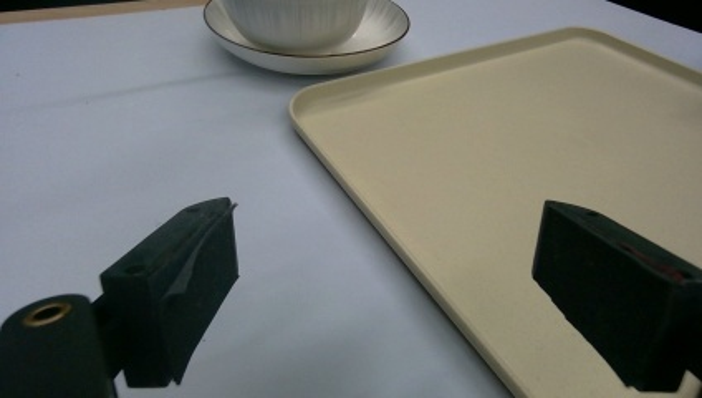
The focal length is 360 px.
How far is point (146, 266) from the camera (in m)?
0.06
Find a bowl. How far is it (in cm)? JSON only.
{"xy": [290, 25], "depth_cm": 24.7}
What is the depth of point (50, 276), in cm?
16.5
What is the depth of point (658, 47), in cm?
42.3
